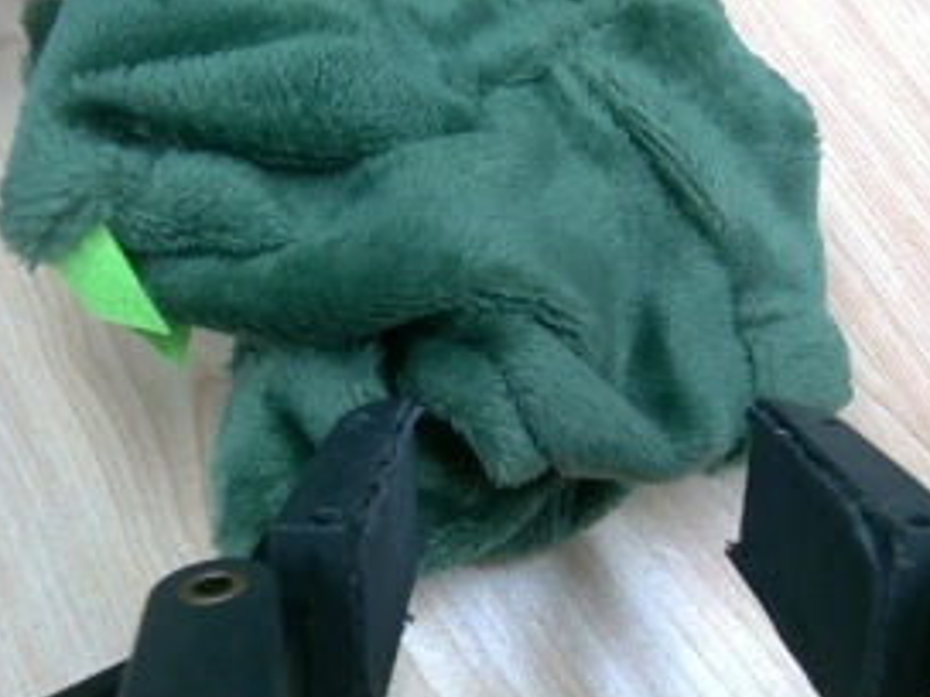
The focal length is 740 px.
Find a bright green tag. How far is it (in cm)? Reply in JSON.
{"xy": [111, 288], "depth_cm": 10.1}
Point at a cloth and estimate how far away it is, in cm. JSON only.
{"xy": [480, 216], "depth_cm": 10.2}
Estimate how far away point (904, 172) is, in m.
0.198
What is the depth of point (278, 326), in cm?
10.3
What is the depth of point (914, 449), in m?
0.168
